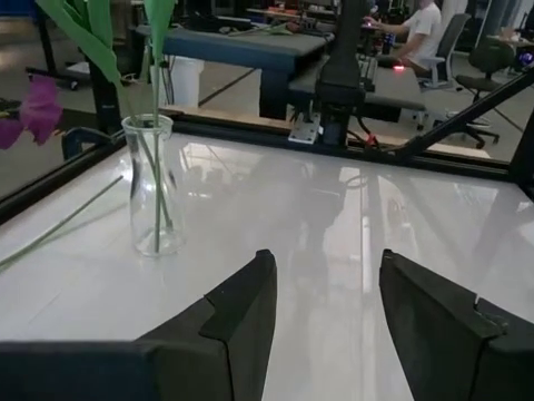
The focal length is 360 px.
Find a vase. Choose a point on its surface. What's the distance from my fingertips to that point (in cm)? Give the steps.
Where the fingertips would meet: pixel (331, 267), depth: about 11.0 cm
Vase: pixel (157, 217), depth: about 37.8 cm
Ahead = object depth - fingertip depth = 37.8 - 11.0 = 26.8 cm
Right of the fingertips: about -15.8 cm
Down from the fingertips: about -0.5 cm
Distance = sqrt(ahead^2 + right^2 + down^2) = sqrt(26.8^2 + (-15.8)^2 + (-0.5)^2) = 31.1 cm
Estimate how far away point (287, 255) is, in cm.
42.4
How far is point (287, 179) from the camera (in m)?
0.590
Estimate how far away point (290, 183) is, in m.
0.580
